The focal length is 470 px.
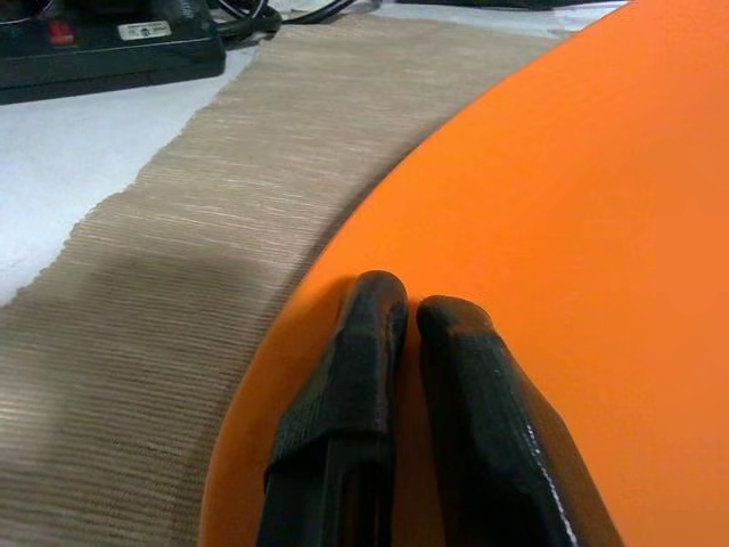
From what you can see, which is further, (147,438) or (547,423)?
(147,438)

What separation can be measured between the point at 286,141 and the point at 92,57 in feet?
0.380

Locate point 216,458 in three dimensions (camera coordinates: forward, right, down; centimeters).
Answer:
(8.8, -2.8, 3.5)

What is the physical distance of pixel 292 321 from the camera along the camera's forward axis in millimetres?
108

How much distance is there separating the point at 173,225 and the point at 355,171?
0.071m

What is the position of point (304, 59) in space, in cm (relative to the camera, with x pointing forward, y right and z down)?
(26.9, -3.7, -12.6)

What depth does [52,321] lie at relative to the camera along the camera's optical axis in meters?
0.125

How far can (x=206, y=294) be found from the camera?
5.27 inches

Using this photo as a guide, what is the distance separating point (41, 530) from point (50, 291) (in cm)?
7.2

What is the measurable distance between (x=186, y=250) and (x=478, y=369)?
11.3 centimetres

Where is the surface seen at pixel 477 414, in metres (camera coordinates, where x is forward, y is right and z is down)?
(0.062, 0.015, 0.018)

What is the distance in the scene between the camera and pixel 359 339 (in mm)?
74

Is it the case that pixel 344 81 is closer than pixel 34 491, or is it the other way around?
pixel 34 491

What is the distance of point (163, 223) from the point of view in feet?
0.522

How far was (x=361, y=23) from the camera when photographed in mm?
311

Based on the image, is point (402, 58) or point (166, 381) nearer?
point (166, 381)

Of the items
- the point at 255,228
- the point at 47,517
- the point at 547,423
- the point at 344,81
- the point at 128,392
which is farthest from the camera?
the point at 344,81

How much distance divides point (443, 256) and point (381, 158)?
85 millimetres

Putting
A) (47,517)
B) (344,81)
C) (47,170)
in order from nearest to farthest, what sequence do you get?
(47,517)
(47,170)
(344,81)

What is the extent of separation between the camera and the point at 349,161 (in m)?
0.190

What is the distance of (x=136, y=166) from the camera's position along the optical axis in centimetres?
18.8

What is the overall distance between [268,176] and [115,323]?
82 mm

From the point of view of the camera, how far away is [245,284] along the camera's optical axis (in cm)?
13.7
